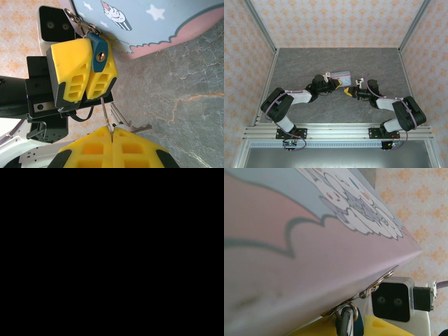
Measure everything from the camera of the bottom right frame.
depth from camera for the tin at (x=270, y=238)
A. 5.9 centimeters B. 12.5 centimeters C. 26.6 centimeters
A

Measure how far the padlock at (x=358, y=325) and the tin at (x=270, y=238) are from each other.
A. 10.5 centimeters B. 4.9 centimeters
B

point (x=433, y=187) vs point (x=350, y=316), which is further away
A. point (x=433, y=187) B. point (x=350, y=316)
A

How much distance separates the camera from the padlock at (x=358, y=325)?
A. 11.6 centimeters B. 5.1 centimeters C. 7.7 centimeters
C

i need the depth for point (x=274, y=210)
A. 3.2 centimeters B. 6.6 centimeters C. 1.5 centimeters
B

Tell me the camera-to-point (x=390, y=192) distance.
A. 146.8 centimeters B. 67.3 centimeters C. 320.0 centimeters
B

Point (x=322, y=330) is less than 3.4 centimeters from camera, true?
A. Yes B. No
B

